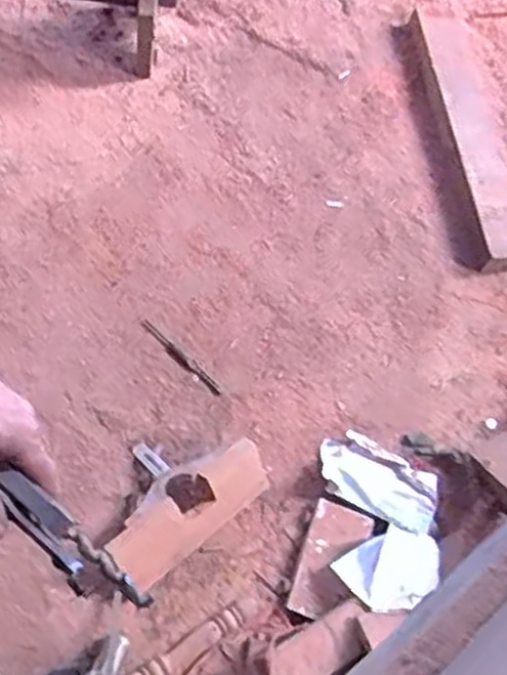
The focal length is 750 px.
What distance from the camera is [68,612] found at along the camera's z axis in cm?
119.3

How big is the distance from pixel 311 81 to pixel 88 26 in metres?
0.521

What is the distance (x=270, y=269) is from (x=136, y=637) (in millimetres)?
748

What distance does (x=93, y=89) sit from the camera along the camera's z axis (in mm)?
1651

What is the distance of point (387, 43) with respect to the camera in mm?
1787

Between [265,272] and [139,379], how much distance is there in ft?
1.133

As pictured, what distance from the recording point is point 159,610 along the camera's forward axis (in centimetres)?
122.8

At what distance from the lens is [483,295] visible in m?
1.578

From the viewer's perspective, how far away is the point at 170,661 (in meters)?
1.200

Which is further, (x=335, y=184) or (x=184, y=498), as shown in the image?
(x=335, y=184)

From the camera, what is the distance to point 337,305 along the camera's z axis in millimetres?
1529

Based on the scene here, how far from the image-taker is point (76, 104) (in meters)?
1.633

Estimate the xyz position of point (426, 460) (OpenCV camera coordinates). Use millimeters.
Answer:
(313, 226, 1409)

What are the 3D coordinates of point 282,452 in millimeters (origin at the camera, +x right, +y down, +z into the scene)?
(50, 212, 1390)

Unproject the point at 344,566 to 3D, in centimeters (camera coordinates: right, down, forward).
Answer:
(14.8, 38.1, 125.7)

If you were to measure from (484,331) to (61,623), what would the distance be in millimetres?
969

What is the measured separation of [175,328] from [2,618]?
60.7 cm

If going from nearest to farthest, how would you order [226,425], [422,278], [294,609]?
[294,609] → [226,425] → [422,278]

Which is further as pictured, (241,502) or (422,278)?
(422,278)

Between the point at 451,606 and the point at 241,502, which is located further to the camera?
the point at 241,502

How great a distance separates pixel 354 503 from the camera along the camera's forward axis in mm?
1329

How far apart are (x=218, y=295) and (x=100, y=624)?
65.7cm

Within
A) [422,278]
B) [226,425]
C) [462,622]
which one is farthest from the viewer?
[422,278]
